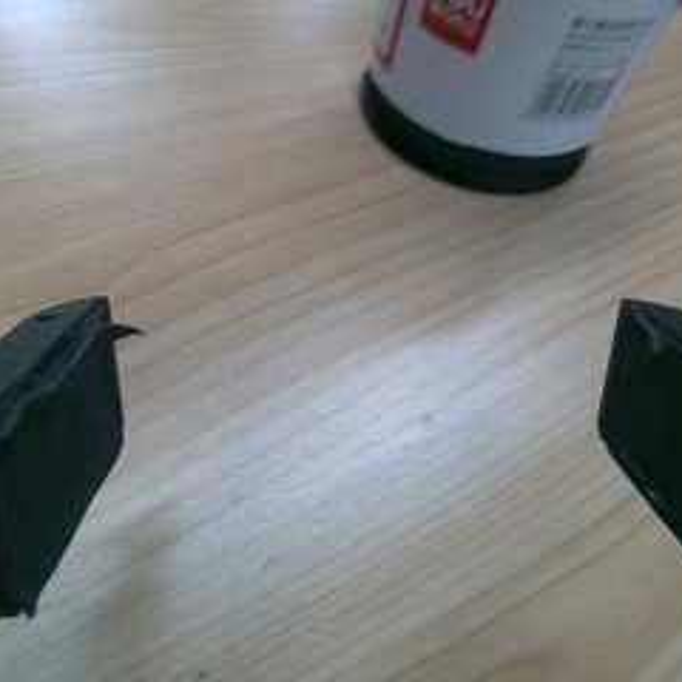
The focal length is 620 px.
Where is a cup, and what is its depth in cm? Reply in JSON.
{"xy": [510, 86], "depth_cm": 17.1}
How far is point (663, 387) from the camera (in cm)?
8.5
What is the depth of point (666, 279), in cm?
18.6
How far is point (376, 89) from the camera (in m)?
0.199
